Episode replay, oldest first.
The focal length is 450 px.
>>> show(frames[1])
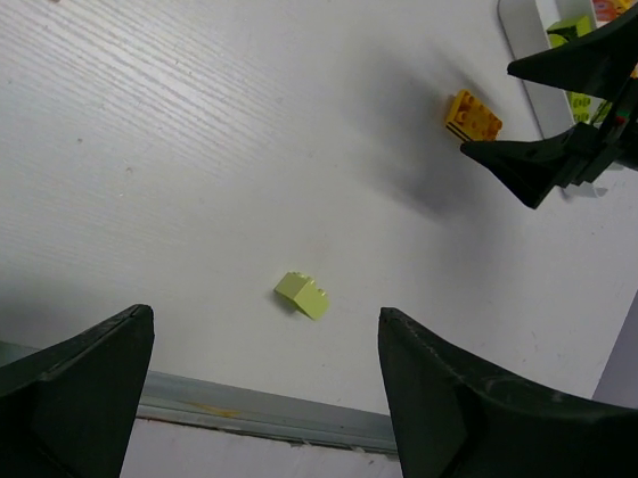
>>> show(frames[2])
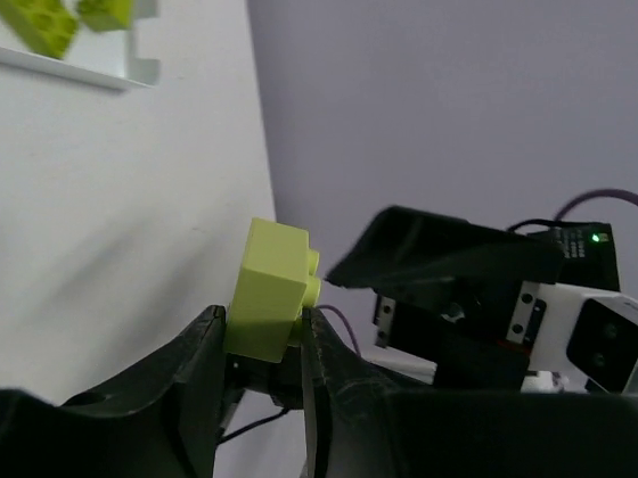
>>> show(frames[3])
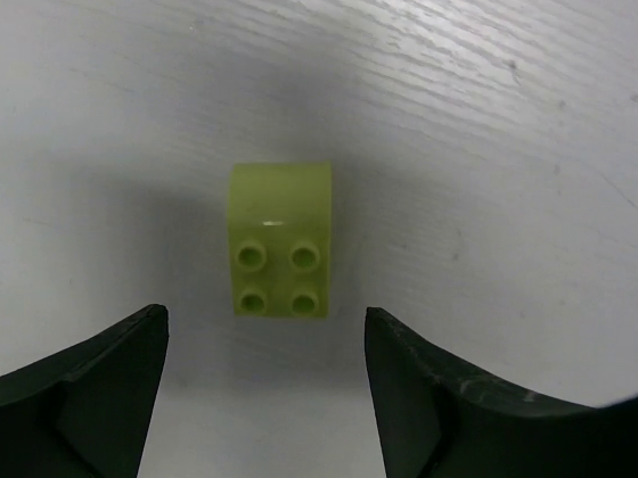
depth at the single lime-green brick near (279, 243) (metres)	0.13
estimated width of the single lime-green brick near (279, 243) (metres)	0.03
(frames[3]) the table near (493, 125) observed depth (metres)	0.13
